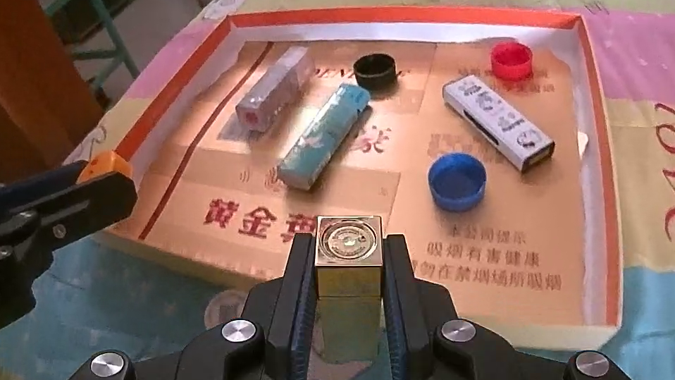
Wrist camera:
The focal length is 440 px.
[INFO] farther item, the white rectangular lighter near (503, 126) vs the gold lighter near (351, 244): the white rectangular lighter
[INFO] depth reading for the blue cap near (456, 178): 22.6 cm
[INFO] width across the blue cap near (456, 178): 3.0 cm
